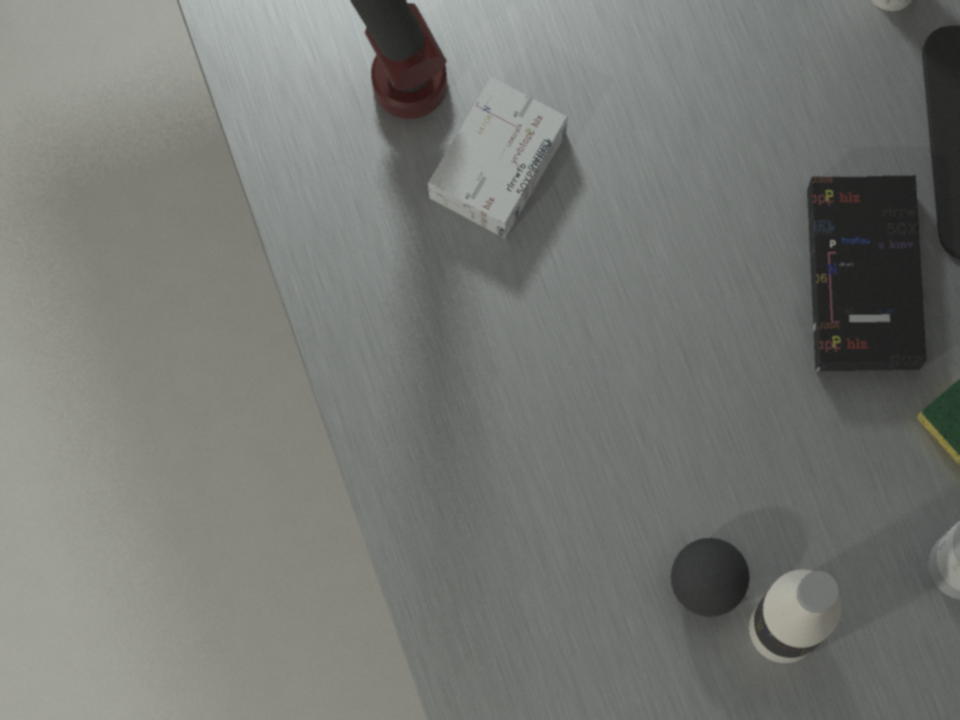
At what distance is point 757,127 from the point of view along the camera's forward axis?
83.52 inches

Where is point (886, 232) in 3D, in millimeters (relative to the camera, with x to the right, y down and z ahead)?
(356, -112, 2058)

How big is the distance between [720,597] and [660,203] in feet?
1.21

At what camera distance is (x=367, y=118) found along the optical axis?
2128 millimetres

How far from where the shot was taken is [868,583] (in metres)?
2.02

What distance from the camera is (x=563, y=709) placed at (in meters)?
2.00

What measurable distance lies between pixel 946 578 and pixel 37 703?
1.21 metres

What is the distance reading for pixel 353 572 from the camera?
2.77 metres

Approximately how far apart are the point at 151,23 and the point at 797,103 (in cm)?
108.4

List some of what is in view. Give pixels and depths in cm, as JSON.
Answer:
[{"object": "bottle", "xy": [795, 615], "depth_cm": 184.2}, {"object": "box", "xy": [866, 273], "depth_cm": 205.0}]

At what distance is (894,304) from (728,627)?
0.32 metres

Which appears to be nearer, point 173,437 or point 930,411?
point 930,411

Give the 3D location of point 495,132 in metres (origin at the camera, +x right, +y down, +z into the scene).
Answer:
(0.014, -0.201, 2.075)

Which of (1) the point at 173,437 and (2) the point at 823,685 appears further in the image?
(1) the point at 173,437

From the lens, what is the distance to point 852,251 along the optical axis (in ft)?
6.74

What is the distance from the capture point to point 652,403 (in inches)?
81.21

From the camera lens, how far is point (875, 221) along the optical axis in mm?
2061
